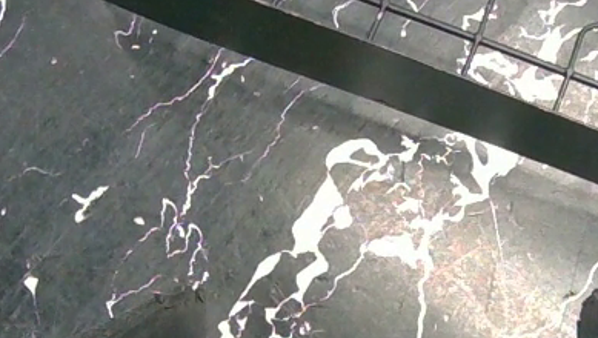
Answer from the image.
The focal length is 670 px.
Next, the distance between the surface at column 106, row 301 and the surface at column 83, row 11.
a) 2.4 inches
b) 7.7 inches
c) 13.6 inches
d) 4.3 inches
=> d) 4.3 inches
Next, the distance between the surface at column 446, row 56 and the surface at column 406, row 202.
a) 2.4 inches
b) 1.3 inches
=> a) 2.4 inches
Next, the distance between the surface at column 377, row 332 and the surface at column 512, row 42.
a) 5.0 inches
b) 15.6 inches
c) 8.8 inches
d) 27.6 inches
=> a) 5.0 inches
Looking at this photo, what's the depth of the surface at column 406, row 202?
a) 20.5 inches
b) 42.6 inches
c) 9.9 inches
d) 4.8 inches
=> c) 9.9 inches
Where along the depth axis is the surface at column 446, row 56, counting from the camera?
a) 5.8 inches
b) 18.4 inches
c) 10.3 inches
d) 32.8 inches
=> c) 10.3 inches
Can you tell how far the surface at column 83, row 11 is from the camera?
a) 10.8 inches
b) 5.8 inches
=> a) 10.8 inches
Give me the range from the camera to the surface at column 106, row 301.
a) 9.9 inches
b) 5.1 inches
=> a) 9.9 inches
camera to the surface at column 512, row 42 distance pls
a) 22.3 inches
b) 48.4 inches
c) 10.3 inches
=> c) 10.3 inches
